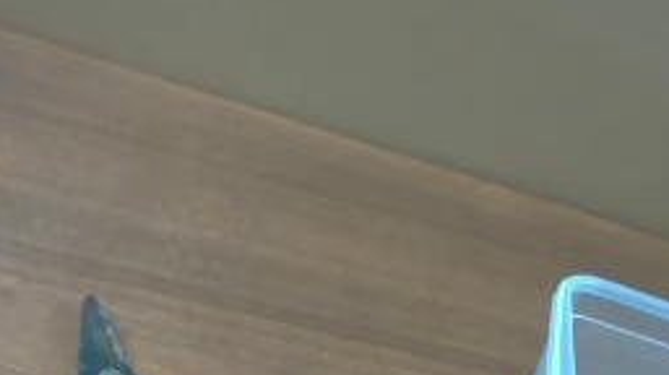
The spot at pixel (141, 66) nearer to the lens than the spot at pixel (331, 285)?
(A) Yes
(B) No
B
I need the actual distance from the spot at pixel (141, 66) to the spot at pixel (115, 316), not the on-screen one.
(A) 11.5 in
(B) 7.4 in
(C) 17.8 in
A
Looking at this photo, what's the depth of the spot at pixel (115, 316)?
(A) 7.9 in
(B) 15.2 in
B
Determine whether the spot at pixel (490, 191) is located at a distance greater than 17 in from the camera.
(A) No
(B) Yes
B
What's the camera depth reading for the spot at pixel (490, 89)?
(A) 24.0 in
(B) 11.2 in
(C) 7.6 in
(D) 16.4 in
A
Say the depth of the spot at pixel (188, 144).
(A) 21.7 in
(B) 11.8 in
A
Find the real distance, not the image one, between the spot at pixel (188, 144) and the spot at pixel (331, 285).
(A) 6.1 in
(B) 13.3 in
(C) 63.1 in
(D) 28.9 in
A
